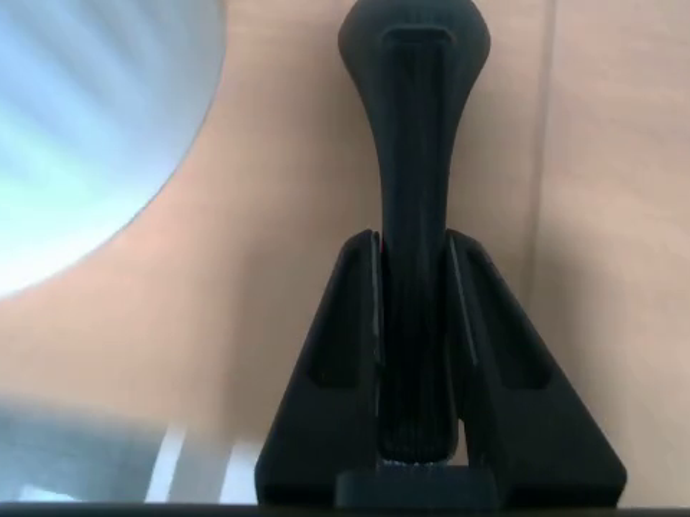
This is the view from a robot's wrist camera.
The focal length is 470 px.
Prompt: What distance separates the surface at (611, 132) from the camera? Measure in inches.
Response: Approx. 5.8 in

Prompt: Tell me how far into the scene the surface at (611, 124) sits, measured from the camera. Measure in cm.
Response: Approx. 14.9 cm

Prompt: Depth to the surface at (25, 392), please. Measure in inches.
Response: Approx. 5.5 in

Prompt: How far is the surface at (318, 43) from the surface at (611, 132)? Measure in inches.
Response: Approx. 4.1 in

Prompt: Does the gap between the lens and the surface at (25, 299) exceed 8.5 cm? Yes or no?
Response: Yes

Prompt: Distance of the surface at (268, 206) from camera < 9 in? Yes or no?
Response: Yes

